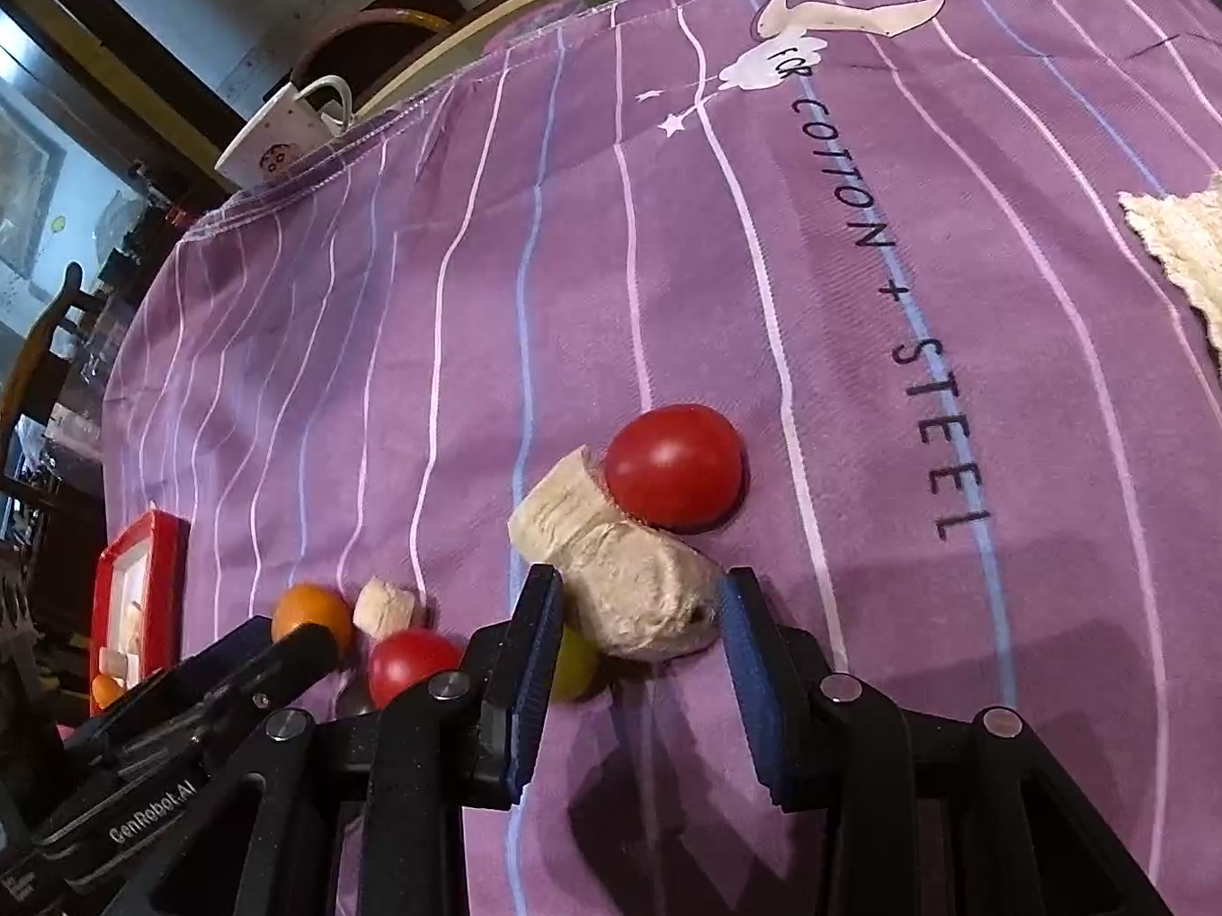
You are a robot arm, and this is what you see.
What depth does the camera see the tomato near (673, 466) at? 12.6 cm
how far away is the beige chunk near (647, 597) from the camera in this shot 11.4 cm
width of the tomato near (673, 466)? 3.5 cm
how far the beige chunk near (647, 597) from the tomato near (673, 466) 3.1 cm
